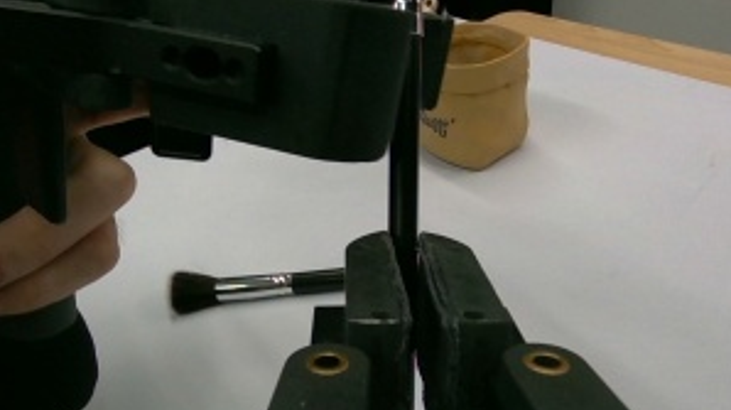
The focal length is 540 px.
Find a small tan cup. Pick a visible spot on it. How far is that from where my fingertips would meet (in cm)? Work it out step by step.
Where the fingertips would meet: at (399, 276), depth ≈ 11.2 cm
Small tan cup: at (477, 92), depth ≈ 33.5 cm
Ahead = object depth - fingertip depth = 33.5 - 11.2 = 22.3 cm
Right of the fingertips ≈ 6.7 cm
Down from the fingertips ≈ -10.3 cm
Total distance = √(ahead² + right² + down²) = √(22.3² + 6.7² + (-10.3)²) = 25.5 cm
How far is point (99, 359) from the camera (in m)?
0.30
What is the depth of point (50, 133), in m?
0.11
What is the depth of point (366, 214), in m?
0.36
